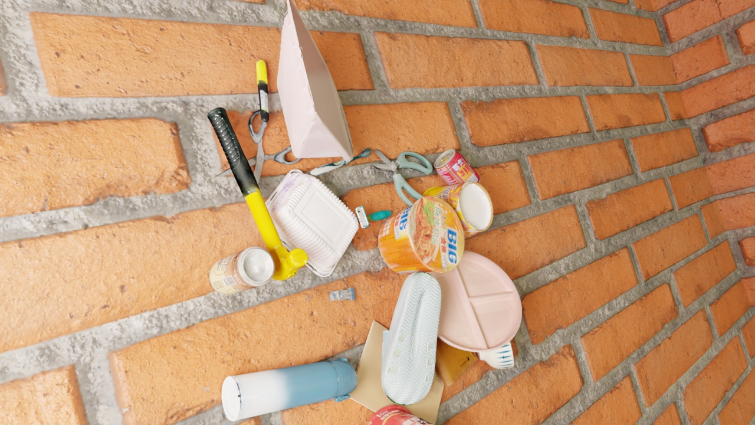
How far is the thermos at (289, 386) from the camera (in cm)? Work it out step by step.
Opposite edges: (221, 400), (357, 378)
Actual size across the view ≈ 21.6 cm
Apparent size = √((357 - 221)² + (400 - 378)²) = 138 px
Focal length ≈ 540 px
Distance = focal length · actual size / apparent size = 540 · 21.6 / 138 = 84.5 cm
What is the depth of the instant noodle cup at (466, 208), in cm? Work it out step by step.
Opposite edges: (434, 186), (481, 232)
Actual size across the view ≈ 14.1 cm
Apparent size = √((481 - 434)² + (232 - 186)²) = 66 px
Distance = focal length · actual size / apparent size = 540 · 14.1 / 66 = 115.4 cm
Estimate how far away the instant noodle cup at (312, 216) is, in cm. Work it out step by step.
Opposite edges: (276, 186), (344, 253)
Actual size across the view ≈ 16.8 cm
Apparent size = √((344 - 276)² + (253 - 186)²) = 95 px
Distance = focal length · actual size / apparent size = 540 · 16.8 / 95 = 95.5 cm
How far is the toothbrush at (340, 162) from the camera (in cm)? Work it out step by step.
Opposite edges: (310, 174), (371, 150)
Actual size across the view ≈ 12.5 cm
Apparent size = √((371 - 310)² + (174 - 150)²) = 66 px
Distance = focal length · actual size / apparent size = 540 · 12.5 / 66 = 102.3 cm
